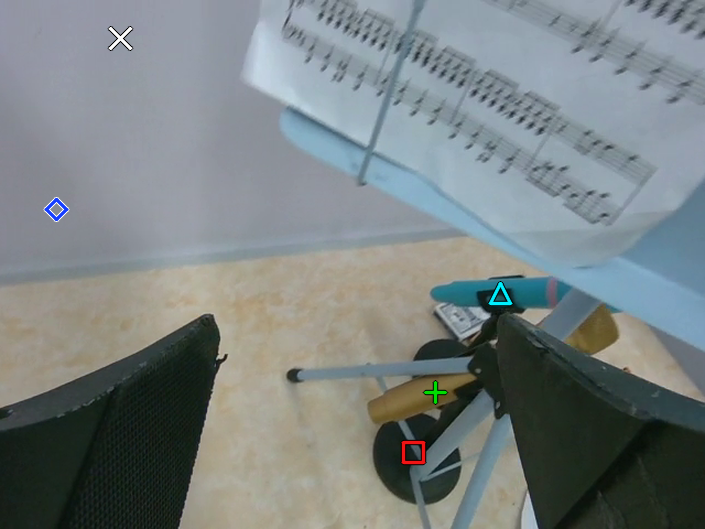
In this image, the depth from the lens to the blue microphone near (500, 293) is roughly 20.8 in.
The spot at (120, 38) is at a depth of 19.1 in.
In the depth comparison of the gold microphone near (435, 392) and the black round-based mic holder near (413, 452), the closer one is the gold microphone.
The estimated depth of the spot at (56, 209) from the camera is 24.0 in.
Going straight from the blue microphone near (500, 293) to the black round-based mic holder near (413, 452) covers 8.6 in.
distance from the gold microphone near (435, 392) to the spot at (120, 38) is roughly 18.5 in
